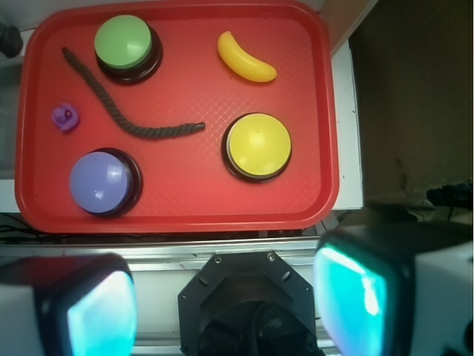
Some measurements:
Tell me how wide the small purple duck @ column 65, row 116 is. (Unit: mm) 31 mm
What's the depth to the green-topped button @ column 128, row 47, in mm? 281 mm
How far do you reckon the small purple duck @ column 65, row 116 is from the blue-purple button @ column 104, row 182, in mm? 109 mm
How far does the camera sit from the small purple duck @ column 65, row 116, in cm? 29.8 cm
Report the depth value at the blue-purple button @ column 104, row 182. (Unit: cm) 27.0 cm
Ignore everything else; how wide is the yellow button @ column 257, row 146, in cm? 7.4 cm
